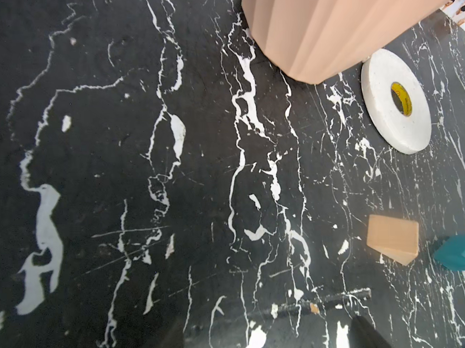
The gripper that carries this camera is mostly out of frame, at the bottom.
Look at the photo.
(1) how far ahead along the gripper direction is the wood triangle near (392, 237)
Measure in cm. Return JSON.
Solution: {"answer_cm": 10.7}
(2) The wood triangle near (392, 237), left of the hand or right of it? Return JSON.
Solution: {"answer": "right"}
